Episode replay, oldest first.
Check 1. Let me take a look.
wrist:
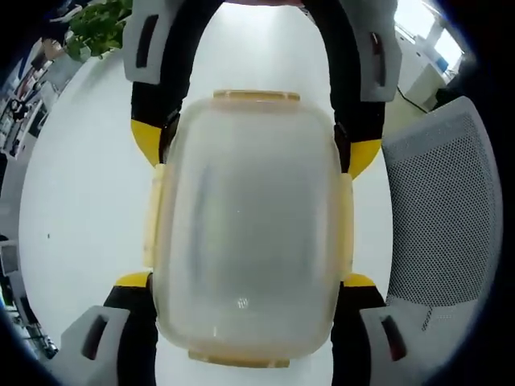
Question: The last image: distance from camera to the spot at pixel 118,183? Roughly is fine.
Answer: 17cm

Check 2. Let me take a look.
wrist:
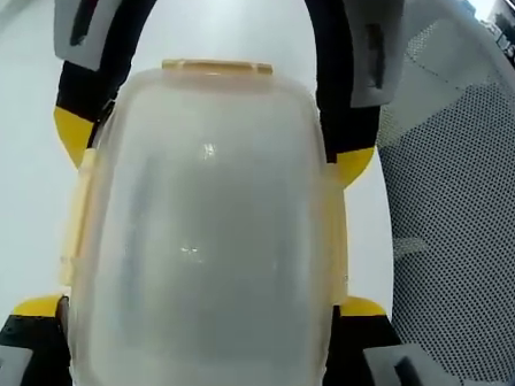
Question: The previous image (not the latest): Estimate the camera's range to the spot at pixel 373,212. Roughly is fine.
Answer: 16cm

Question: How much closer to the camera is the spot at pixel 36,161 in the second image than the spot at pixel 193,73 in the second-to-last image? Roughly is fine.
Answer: 7cm

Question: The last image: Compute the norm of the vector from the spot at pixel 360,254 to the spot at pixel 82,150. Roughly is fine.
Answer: 20cm

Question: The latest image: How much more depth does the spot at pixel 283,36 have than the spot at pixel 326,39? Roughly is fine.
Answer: 17cm

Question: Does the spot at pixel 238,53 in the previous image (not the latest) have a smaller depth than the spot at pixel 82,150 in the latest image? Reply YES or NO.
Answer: NO

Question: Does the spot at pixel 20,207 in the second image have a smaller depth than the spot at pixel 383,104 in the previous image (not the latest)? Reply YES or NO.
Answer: NO

